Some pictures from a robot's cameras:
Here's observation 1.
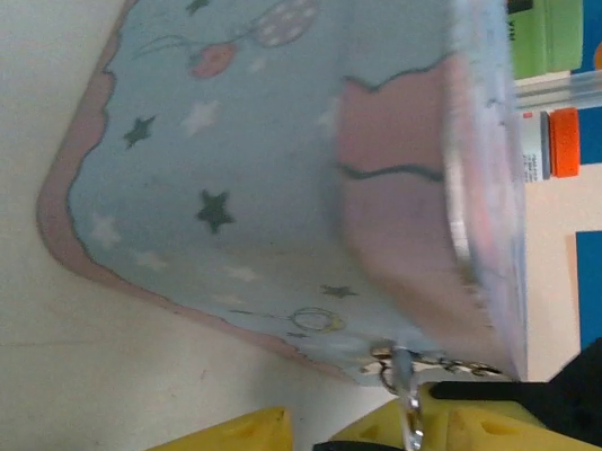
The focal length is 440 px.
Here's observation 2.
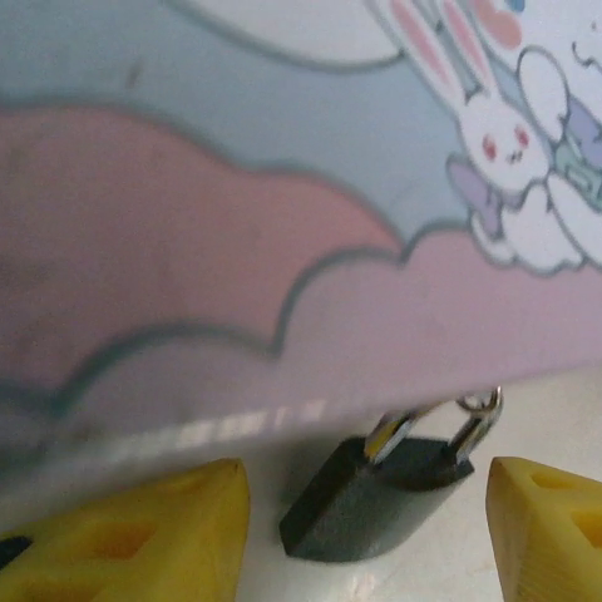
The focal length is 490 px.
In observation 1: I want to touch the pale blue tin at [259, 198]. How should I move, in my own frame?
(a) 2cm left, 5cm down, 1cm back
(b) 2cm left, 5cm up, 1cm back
b
